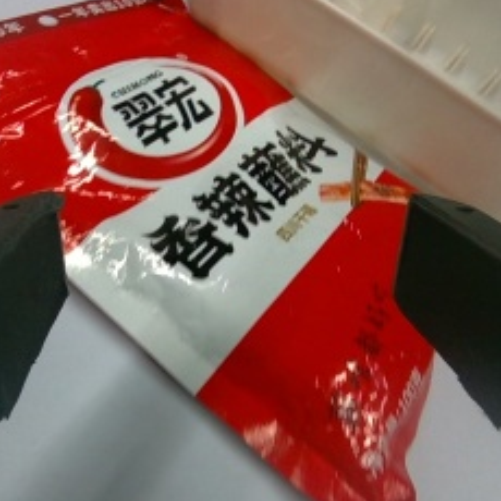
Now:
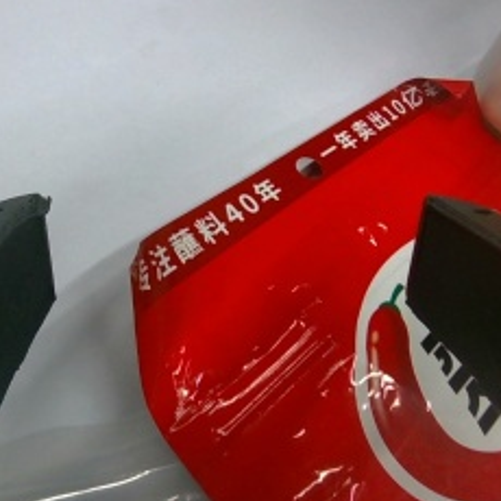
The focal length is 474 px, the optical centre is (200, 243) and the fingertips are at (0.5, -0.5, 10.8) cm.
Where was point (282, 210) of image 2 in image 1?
[23, 37]
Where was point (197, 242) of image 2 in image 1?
out of view
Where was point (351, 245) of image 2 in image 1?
[71, 59]
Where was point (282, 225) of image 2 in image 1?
[22, 45]
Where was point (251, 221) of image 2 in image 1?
out of view
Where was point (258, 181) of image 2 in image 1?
[7, 22]
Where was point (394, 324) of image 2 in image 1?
[93, 95]
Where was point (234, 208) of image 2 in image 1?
out of view
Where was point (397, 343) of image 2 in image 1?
[93, 104]
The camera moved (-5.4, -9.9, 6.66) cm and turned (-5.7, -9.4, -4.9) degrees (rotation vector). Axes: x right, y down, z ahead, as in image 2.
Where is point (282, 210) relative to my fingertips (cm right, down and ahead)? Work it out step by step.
In image 1: (23, 37)
Lens distortion: small
Corrected for the turn = (23, 37) rotated by (5.7, 9.4, 4.9) degrees = (121, -23)
Parallax in y = -23 - 210 = -233 px
Pixels from centre = -23 - 243 = -266 px
Depth = (focal length * move down - pixels from centre * move ahead) / parallax = (474 * (-9.9) - (-266) * 6.66) / (-233) = (-4692.6 - (-1771.56)) / (-233) = -2921.04 / (-233) = 12.5 cm
Right of the camera = (x - centre x) * depth / focal length = (282 - 200) * 12.5 / 474 = 2.2 cm
Down from the camera = (y - centre y) * depth / focal length = (210 - 243) * 12.5 / 474 = -0.9 cm
From the fingertips = (right, down, depth) - fingertips = (2.2, -0.9, 12.5) - (0.5, -0.5, 10.8) = (1.7, -0.4, 1.7) cm
If I closed now, would that point be between the fingertips? no
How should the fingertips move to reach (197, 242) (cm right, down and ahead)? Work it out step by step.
In image 1: out of view, so can't triangulate
Depth by eye ~ 11.3 cm
Right of the camera = (x - centre x) * depth / focal length = (197 - 200) * 11.3 / 474 = -0.1 cm
Down from the camera = (y - centre y) * depth / focal length = (242 - 243) * 11.3 / 474 = 0.0 cm
From the fingertips = (right, down, depth) - fingertips = (-0.1, 0.0, 11.3) - (0.5, -0.5, 10.8) = (-0.6, 0.5, 0.5) cm
If I closed now, would that point be between the fingertips? yes
